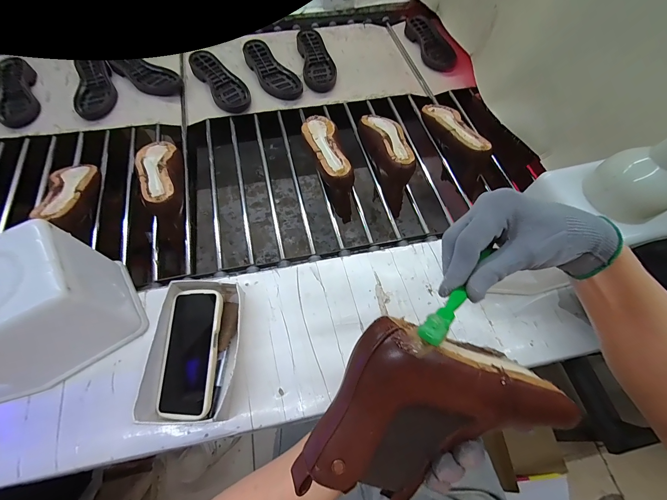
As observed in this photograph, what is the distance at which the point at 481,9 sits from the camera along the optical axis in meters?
0.691

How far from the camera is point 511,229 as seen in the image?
226 mm

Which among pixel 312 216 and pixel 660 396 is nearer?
pixel 660 396

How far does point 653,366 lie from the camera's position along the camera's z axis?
0.822 feet

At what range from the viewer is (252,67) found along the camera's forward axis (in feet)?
2.669

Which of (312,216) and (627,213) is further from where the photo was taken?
(312,216)

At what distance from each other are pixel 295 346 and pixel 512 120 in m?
0.645

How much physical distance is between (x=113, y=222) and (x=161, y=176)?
6.48 inches

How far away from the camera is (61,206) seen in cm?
51.0

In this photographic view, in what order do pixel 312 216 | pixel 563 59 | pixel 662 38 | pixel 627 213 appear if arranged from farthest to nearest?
1. pixel 312 216
2. pixel 563 59
3. pixel 662 38
4. pixel 627 213

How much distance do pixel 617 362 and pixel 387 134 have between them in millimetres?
528

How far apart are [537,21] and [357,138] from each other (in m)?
0.402

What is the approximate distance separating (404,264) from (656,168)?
0.328 metres

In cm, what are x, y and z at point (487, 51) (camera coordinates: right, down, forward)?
(36.4, -47.1, 69.3)

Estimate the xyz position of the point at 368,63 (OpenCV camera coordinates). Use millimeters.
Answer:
(103, -544, 854)

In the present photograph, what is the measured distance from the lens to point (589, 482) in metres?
1.047

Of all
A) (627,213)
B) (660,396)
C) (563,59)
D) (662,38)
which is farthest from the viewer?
(563,59)

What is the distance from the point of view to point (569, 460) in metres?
1.072

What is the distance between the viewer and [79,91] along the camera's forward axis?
759 millimetres

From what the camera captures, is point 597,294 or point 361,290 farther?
point 361,290

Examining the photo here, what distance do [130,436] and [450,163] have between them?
2.547 ft

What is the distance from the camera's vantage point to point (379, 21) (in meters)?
0.975

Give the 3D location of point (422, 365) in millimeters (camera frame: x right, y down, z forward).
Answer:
(56, 73, 185)
